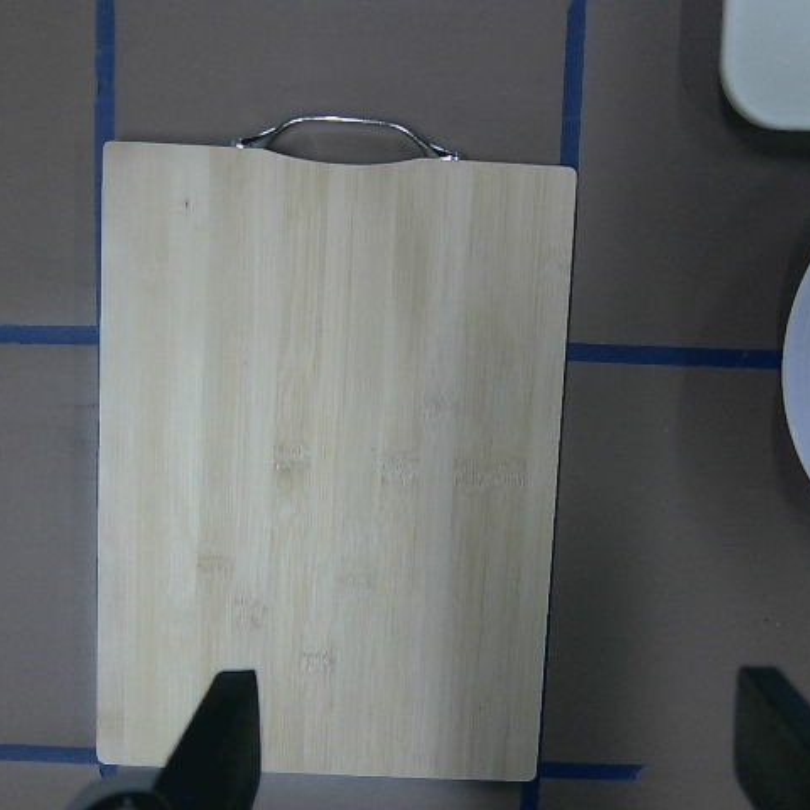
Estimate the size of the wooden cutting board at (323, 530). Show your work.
True size ≈ 32.8 cm
Endpoints: (312, 772), (340, 165)
Size in pixels = √((340 - 312)² + (772 - 165)²) = 608 px
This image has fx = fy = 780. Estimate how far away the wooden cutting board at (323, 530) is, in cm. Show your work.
Distance = focal length × true size / size in pixels = 780 × 32.8 / 608 = 42.1 cm
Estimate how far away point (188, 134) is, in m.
0.406
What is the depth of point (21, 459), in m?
0.424
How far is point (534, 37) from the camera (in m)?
0.404
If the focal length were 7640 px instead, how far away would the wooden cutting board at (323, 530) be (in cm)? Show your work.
Distance = focal length × true size / size in pixels = 7640 × 32.8 / 608 = 412.2 cm
